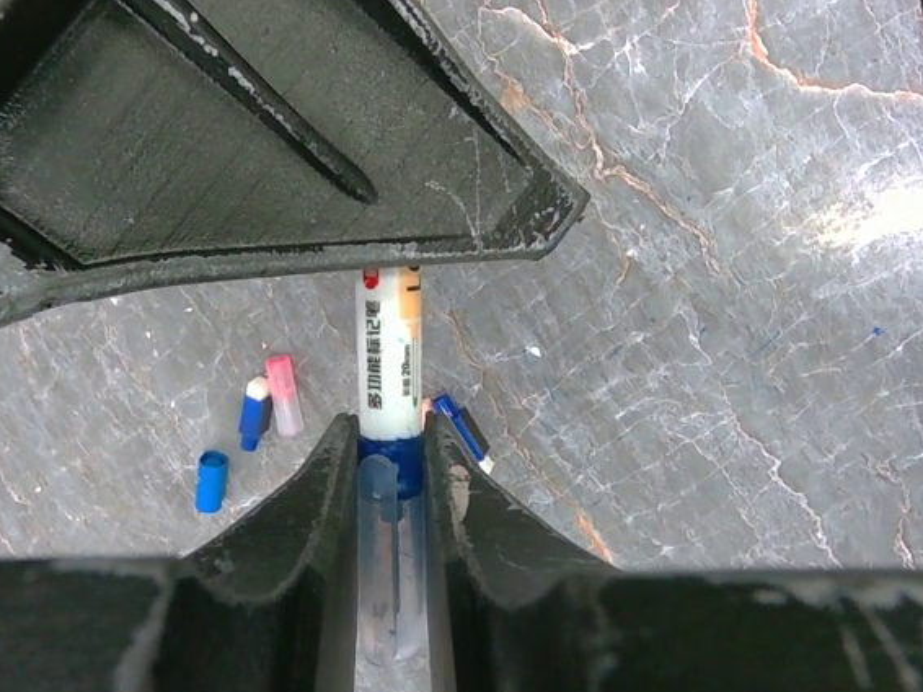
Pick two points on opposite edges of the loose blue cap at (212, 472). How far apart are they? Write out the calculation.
Physical size ≈ 3.4 cm
Edges: (209, 512), (214, 450)
Size in pixels = √((214 − 209)² + (512 − 450)²) = 62 px
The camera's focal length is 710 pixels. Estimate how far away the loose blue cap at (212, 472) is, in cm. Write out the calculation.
Depth = focal length × physical size ÷ size in pixels = 710 × 3.4 ÷ 62 = 38.9 cm
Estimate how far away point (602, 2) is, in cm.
25.9
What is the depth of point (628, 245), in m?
0.282
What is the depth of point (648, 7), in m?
0.255
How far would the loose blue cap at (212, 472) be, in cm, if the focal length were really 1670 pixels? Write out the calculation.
Depth = focal length × physical size ÷ size in pixels = 1670 × 3.4 ÷ 62 = 91.6 cm
